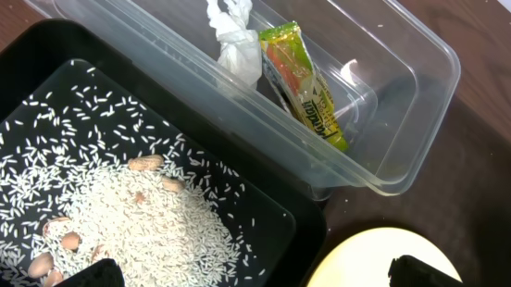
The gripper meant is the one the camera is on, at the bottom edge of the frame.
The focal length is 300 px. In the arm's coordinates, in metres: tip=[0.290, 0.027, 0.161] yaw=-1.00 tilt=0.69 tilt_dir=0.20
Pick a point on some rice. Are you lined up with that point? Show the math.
Rice: pixel (131, 222)
Where the gripper would land if lowered vertically: (195, 241)
Offset right in the image ≈ -0.051 m
Offset up in the image ≈ 0.015 m
Image right, in the arm's axes = (cos(yaw), sin(yaw)) = (cos(-1.00), sin(-1.00)) = (0.540, -0.841)
Image up, in the arm's axes = (-sin(yaw), cos(yaw)) = (0.841, 0.540)
Move = offset right × image right + offset up × image up = -0.051 × (0.540, -0.841) + 0.015 × (0.841, 0.540) = (-0.015, 0.051) m
Goal = tip + move = (0.290, 0.027) + (-0.015, 0.051) = (0.275, 0.078) m
Length of the move = √((-0.015)² + 0.051²) = 0.053 m
Lined up (within 0.02 m)? 0.053 ≥ 0.02, so no
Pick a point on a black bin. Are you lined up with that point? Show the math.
Black bin: pixel (274, 268)
Where the gripper would land if lowered vertically: (195, 241)
Offset right in the image ≈ 0.070 m
Offset up in the image ≈ -0.025 m
Image right, in the arm's axes = (cos(yaw), sin(yaw)) = (cos(-1.00), sin(-1.00)) = (0.540, -0.841)
Image up, in the arm's axes = (-sin(yaw), cos(yaw)) = (0.841, 0.540)
Move = offset right × image right + offset up × image up = 0.070 × (0.540, -0.841) + (-0.025) × (0.841, 0.540) = (0.017, -0.072) m
Goal = tip + move = (0.290, 0.027) + (0.017, -0.072) = (0.307, -0.045) m
Length of the move = √(0.017² + (-0.072)²) = 0.074 m
Lined up (within 0.02 m)? 0.074 ≥ 0.02, so no
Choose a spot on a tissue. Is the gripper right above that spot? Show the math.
Tissue: pixel (232, 46)
Where the gripper would land if lowered vertically: (195, 241)
Offset right in the image ≈ 0.020 m
Offset up in the image ≈ 0.163 m
Image right, in the arm's axes = (cos(yaw), sin(yaw)) = (cos(-1.00), sin(-1.00)) = (0.540, -0.841)
Image up, in the arm's axes = (-sin(yaw), cos(yaw)) = (0.841, 0.540)
Move = offset right × image right + offset up × image up = 0.020 × (0.540, -0.841) + 0.163 × (0.841, 0.540) = (0.148, 0.071) m
Goal = tip + move = (0.290, 0.027) + (0.148, 0.071) = (0.438, 0.098) m
Length of the move = √(0.148² + 0.071²) = 0.164 m
Lined up (within 0.02 m)? 0.164 ≥ 0.02, so no
